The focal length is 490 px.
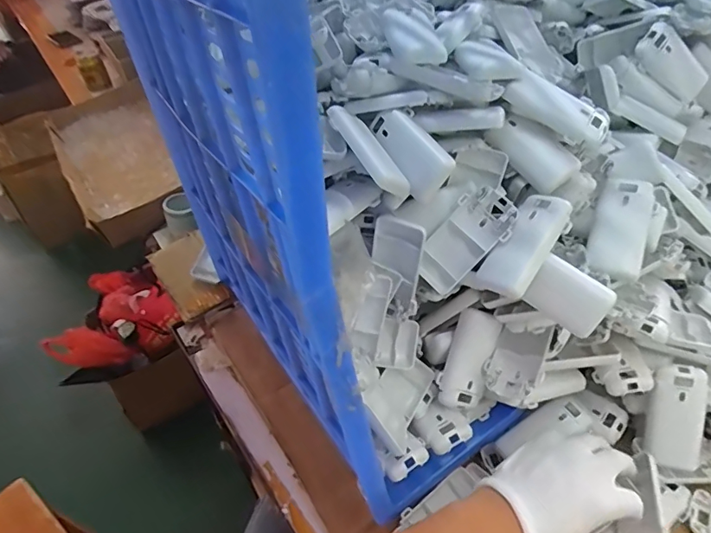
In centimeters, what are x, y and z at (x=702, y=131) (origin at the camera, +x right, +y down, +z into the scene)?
(40.3, -15.6, 56.3)

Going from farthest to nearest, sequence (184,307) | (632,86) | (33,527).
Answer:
(33,527) > (184,307) > (632,86)

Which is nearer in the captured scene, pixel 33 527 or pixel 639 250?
pixel 639 250

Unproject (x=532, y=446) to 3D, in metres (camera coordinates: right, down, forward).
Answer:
(0.150, 0.153, 0.413)

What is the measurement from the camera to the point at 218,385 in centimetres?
59.2

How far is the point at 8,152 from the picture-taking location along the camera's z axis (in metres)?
1.591

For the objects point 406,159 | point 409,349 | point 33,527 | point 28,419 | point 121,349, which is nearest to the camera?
point 406,159

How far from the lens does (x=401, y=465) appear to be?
0.416 meters

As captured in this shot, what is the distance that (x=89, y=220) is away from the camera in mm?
780

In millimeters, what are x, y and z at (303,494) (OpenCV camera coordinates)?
(-54, 233, 496)

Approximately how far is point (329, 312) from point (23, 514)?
865 mm

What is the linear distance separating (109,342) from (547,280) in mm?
1085

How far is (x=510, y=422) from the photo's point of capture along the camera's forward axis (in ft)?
1.568

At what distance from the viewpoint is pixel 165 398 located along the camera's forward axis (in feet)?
3.973

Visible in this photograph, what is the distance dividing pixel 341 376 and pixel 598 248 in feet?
0.876

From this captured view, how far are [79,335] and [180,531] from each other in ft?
1.924

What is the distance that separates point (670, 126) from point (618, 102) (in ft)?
0.233

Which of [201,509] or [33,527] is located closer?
[33,527]

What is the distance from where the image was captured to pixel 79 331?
1.150 m

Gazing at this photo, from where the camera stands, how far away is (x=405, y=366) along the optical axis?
451 millimetres

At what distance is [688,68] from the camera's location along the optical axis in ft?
1.713

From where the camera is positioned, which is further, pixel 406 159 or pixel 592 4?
pixel 592 4

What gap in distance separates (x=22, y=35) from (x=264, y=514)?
2.211m
